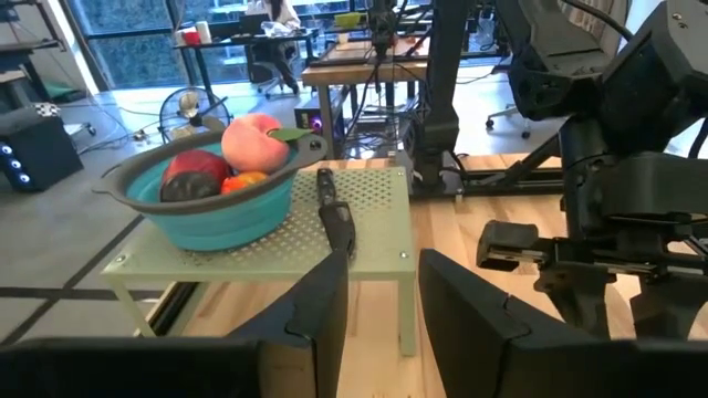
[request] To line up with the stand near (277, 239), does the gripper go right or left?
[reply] left
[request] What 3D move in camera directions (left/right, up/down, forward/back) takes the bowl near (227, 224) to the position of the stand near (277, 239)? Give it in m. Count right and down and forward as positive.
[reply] [0.037, 0.018, 0.046]
